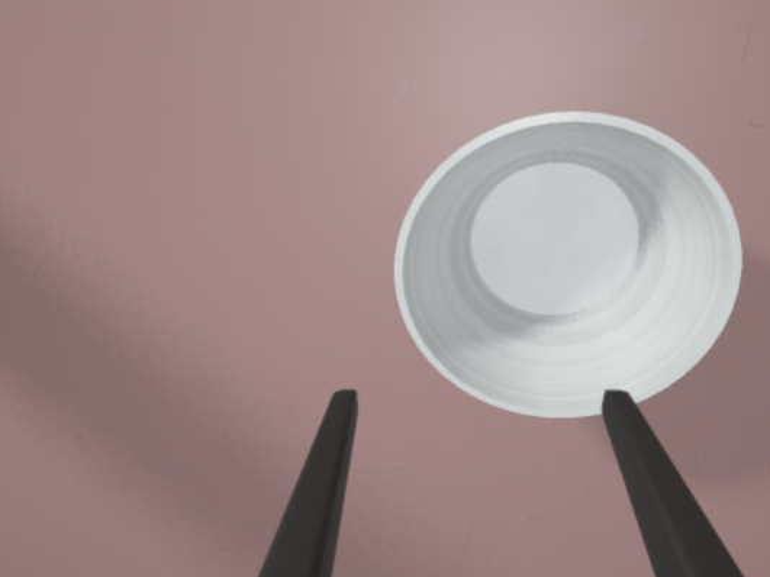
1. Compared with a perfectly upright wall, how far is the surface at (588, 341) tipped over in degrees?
32°.
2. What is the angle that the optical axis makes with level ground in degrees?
60°.
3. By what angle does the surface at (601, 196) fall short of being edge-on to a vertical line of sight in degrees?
90°.
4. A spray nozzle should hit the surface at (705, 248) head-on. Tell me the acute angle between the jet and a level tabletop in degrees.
31°.
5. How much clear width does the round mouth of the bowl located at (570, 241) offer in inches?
4 inches.
